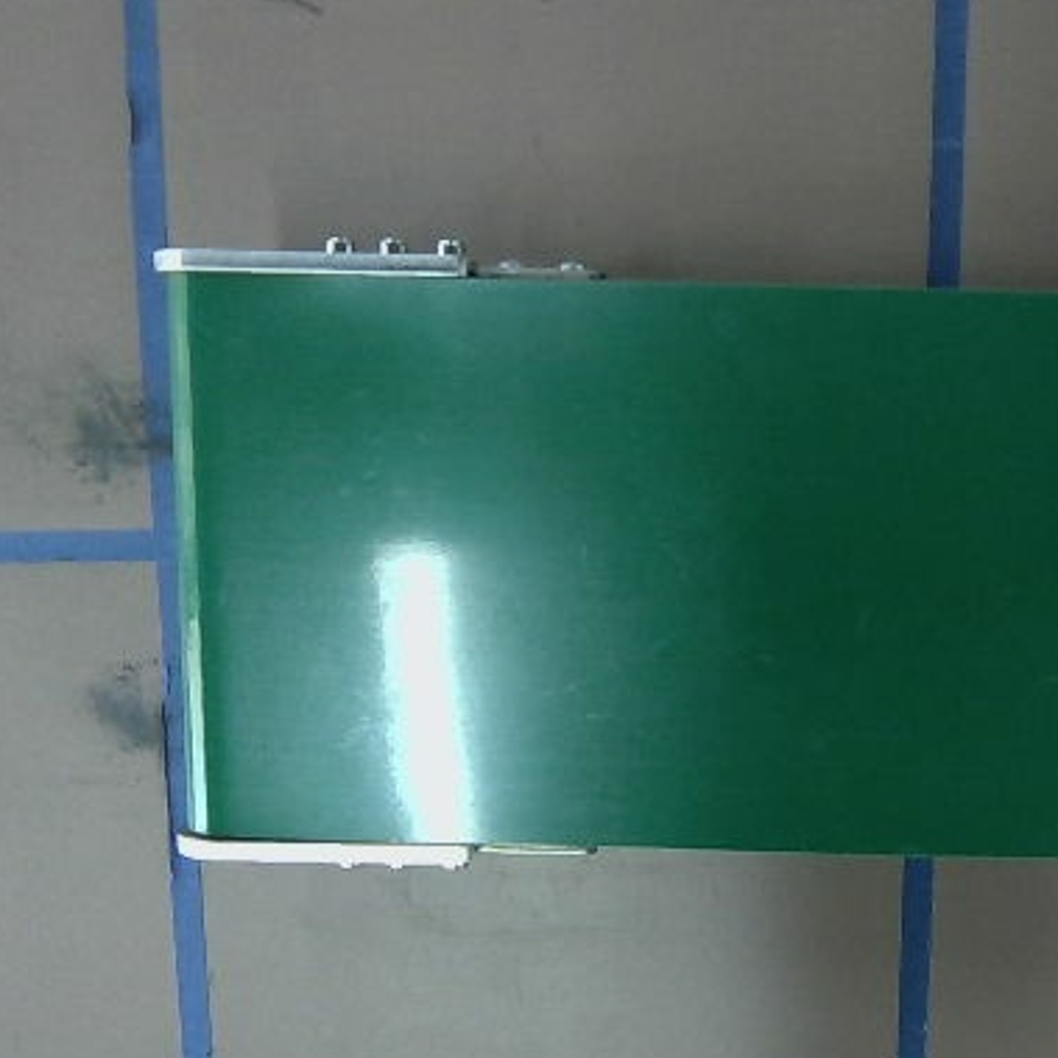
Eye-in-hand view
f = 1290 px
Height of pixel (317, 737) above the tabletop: 7 cm
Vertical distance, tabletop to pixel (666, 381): 7 cm
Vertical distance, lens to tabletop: 41 cm
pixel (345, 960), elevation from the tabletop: 0 cm
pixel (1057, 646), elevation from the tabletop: 7 cm
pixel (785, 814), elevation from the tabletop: 7 cm
